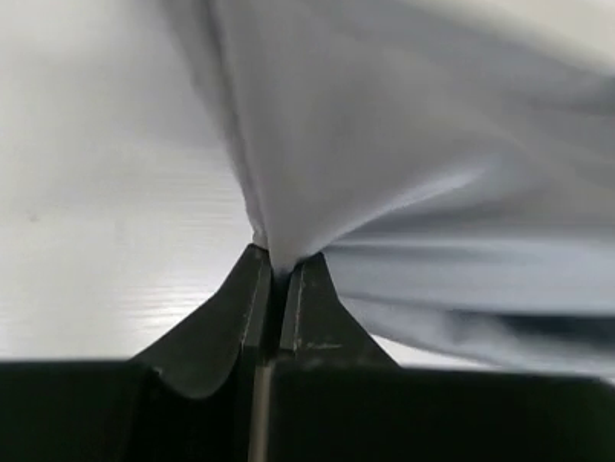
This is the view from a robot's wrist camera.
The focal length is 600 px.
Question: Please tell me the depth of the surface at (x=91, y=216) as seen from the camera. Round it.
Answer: Estimated at 13 inches.

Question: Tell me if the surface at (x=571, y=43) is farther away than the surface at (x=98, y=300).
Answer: yep

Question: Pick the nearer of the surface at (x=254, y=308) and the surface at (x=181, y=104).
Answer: Pretty sure it's the surface at (x=254, y=308).

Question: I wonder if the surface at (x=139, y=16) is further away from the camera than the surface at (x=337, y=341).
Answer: yep

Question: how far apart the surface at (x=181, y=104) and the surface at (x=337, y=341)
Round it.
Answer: About 11 inches, straight-line.

